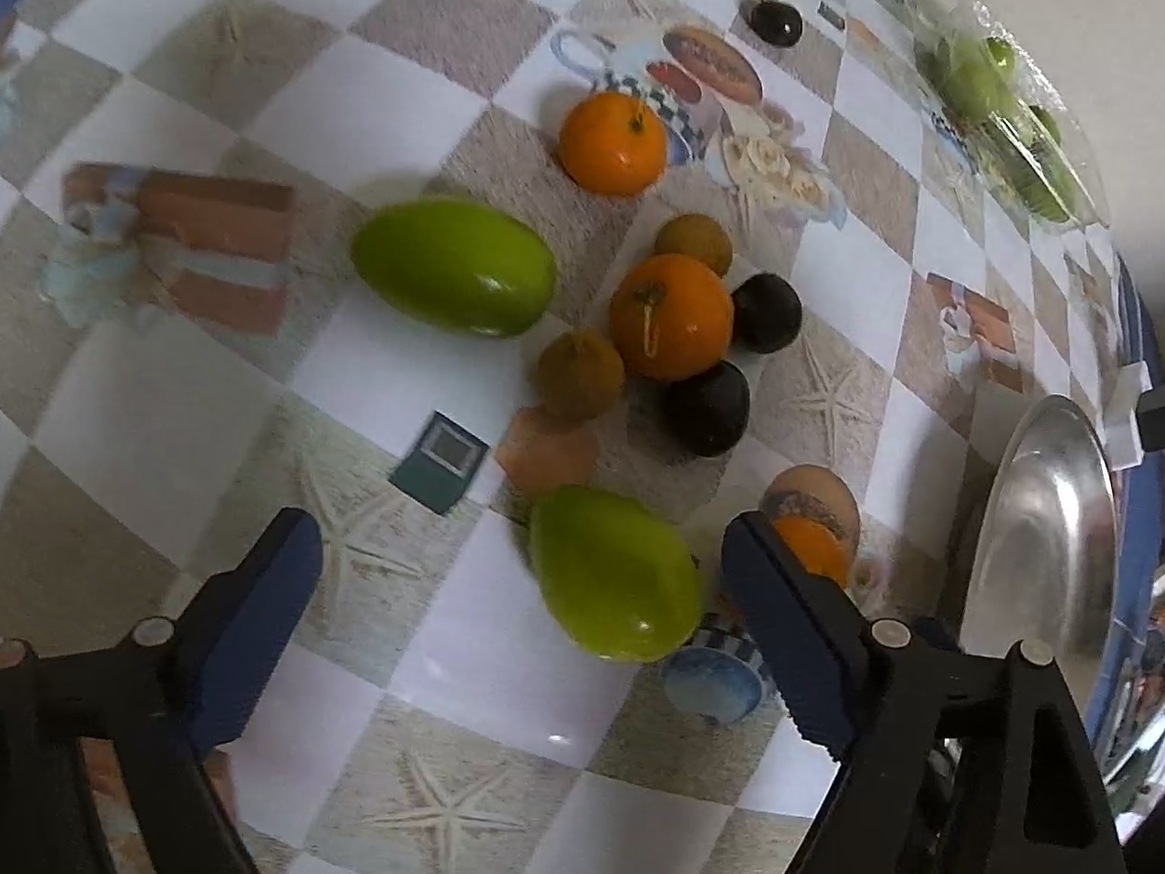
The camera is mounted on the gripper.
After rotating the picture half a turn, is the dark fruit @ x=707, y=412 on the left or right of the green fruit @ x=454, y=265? Left.
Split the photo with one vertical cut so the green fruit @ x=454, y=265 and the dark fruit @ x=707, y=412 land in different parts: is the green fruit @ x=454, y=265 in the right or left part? Left.
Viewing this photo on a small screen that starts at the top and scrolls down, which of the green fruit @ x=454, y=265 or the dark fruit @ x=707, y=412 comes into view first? The green fruit.
